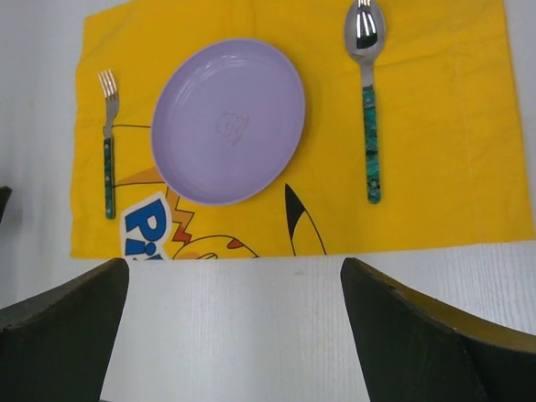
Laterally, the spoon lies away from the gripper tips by 13 centimetres to the right.
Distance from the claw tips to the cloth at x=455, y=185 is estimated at 28 centimetres.
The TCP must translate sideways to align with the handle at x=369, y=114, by 13 centimetres to the right.
